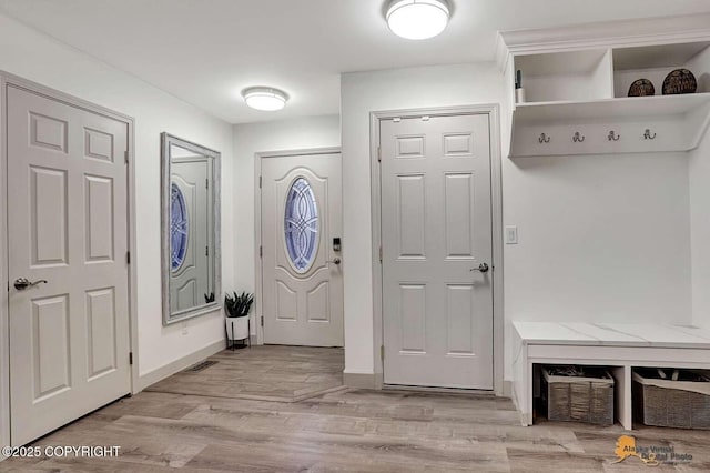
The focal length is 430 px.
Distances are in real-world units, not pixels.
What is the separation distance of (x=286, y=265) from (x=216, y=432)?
2.24 meters

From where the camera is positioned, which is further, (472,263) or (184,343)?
(184,343)

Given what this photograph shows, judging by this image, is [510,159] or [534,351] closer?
[534,351]

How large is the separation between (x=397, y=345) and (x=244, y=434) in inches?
49.3

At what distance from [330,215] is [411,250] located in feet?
5.00

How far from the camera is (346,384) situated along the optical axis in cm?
332

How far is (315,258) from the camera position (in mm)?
4590

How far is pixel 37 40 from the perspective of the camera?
8.39 feet

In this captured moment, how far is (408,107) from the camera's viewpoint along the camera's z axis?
324 cm

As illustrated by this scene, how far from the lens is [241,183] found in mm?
4734

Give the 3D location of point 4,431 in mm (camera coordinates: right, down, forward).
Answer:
(-1856, 1032, 2305)

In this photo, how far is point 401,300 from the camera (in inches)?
128

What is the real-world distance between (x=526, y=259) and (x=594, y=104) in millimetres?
1074

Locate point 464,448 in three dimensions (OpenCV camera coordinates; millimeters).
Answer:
(589, 1140, 2344)

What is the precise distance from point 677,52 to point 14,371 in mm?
4326

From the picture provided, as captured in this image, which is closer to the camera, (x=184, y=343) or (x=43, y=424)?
(x=43, y=424)

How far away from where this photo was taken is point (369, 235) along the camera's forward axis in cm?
329

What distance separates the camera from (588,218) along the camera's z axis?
2.98 meters

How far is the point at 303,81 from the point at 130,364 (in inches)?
100

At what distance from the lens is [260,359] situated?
415 cm

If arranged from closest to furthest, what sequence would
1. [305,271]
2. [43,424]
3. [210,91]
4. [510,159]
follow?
[43,424]
[510,159]
[210,91]
[305,271]

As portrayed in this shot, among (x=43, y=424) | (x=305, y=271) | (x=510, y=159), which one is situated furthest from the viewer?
(x=305, y=271)

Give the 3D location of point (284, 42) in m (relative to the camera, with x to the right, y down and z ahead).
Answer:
(-0.46, -1.26, 2.82)
